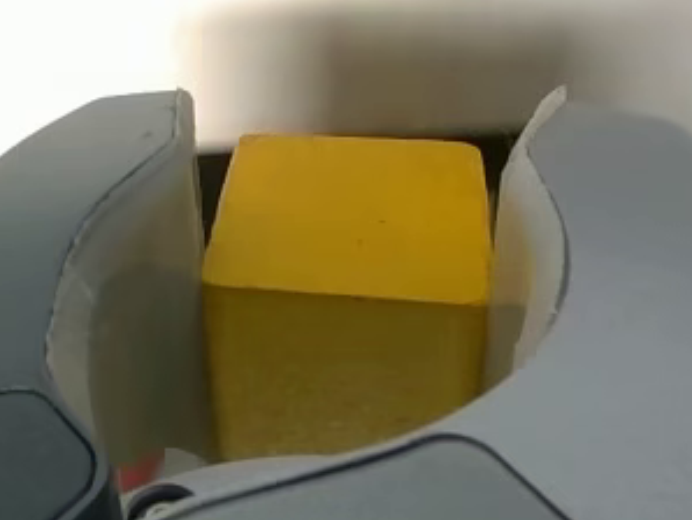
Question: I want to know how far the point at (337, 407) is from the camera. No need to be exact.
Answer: 132 mm or so.

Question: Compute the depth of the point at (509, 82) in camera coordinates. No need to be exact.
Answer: It's roughly 198 mm from the lens.

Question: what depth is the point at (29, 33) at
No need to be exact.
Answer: Around 194 mm.

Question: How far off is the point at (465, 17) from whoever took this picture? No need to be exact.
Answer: Somewhere near 189 mm.

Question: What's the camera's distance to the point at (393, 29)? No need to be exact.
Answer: Somewhere near 191 mm.

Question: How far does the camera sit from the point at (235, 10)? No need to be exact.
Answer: I'd estimate 189 mm.

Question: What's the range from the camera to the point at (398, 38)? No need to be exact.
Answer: It's roughly 192 mm from the lens.

